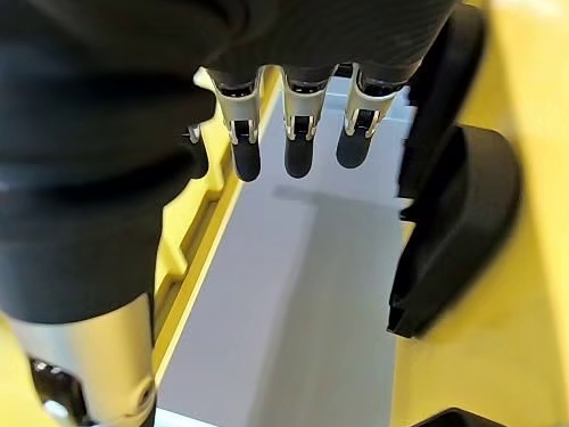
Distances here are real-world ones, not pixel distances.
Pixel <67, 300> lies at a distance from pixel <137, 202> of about 2 cm.
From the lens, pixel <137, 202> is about 6 cm away.
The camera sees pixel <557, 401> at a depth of 18 cm.
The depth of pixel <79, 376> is 7 cm.
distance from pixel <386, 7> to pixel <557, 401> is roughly 22 cm
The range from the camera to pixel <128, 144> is 6 cm.
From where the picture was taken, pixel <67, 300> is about 6 cm away.
